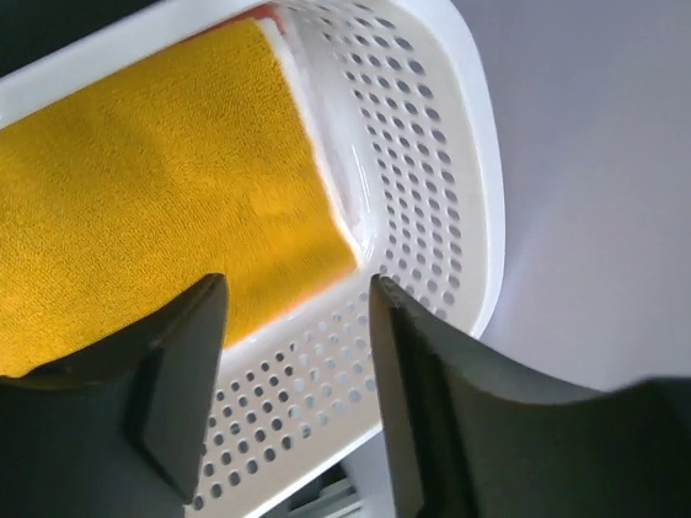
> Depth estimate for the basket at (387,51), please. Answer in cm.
Somewhere near 19.0 cm.
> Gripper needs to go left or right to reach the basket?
Hmm, right.
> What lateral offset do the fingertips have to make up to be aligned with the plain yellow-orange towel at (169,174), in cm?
Looks like 4.9 cm left.
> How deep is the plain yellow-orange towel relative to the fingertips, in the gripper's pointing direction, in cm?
5.1 cm more.
